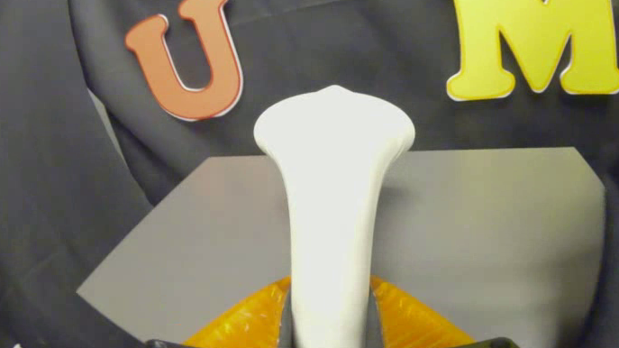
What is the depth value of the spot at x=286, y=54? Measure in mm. about 444 mm
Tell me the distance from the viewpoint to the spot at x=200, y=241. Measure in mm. about 262 mm
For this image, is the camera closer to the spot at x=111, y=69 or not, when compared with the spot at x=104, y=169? yes
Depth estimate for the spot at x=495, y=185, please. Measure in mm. about 241 mm
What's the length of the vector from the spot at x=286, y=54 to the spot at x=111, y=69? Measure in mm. about 439 mm
